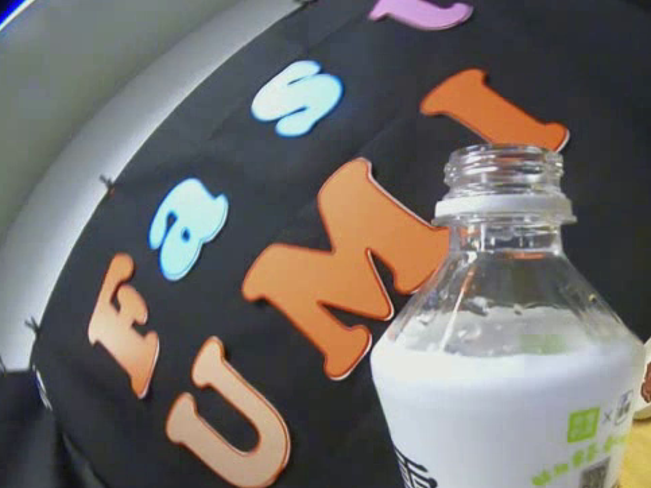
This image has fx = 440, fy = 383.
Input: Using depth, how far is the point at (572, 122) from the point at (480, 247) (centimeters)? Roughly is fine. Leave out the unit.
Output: 85
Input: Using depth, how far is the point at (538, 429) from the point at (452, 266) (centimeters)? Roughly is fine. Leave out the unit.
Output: 4
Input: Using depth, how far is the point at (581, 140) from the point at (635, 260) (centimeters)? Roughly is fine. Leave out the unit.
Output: 30
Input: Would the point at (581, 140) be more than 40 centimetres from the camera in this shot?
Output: Yes.
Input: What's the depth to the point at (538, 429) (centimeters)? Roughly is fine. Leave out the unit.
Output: 6
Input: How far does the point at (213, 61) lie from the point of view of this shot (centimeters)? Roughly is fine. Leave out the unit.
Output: 139
